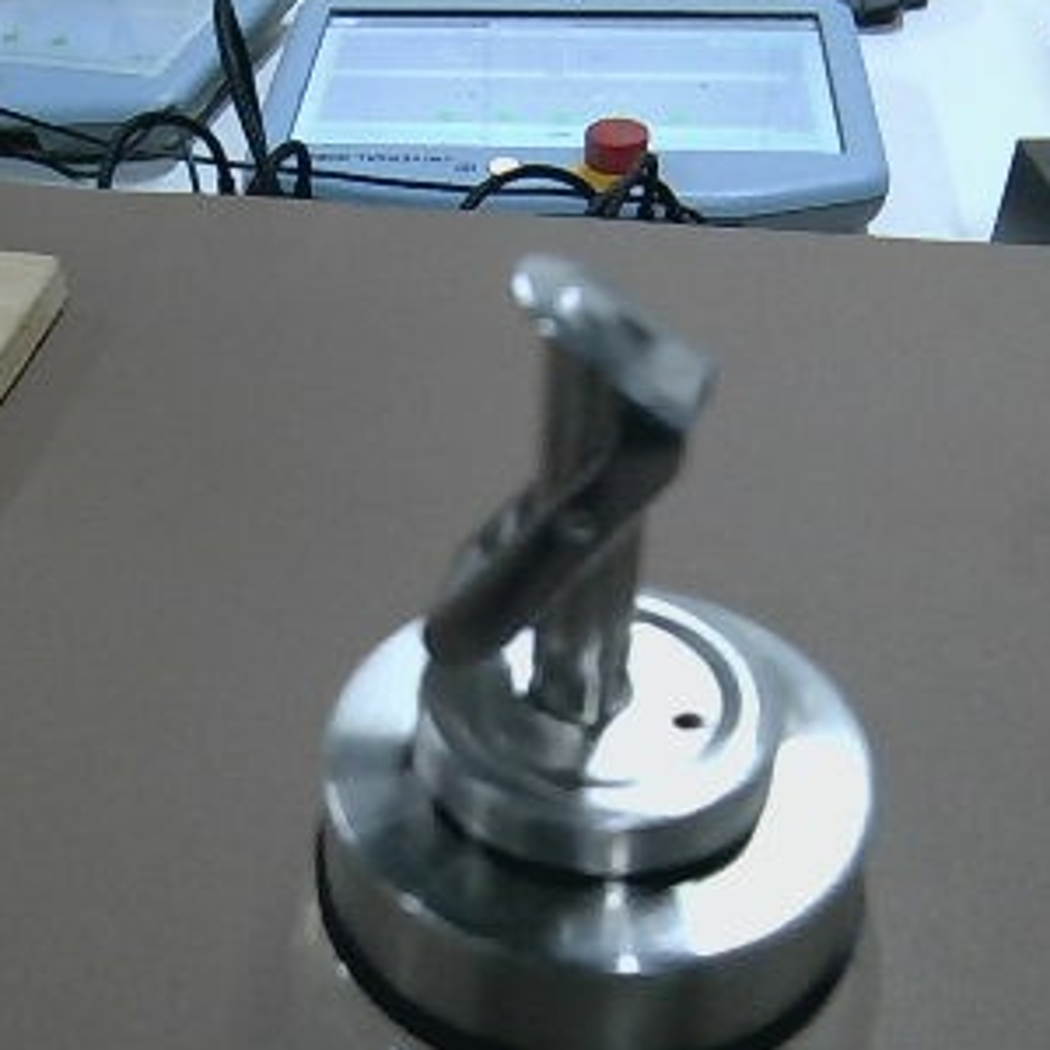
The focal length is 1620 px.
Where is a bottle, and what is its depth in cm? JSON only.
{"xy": [589, 957], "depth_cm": 13.3}
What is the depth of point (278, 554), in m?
0.430
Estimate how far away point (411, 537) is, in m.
0.433
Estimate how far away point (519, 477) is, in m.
0.452
